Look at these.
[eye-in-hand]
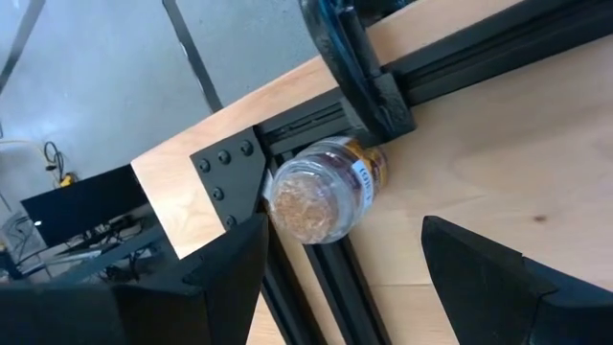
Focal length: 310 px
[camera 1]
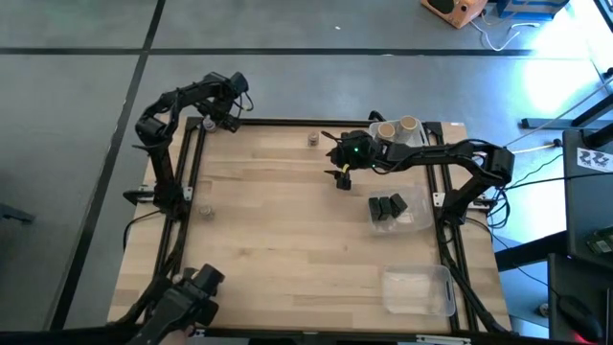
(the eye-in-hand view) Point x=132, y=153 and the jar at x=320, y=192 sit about 1.990 m from each other.
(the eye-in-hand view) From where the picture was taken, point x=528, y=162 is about 0.127 m away.
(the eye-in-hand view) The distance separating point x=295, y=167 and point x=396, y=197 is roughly 0.066 m.
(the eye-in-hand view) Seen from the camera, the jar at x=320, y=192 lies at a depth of 0.116 m.
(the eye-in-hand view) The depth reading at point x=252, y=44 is 1.141 m.
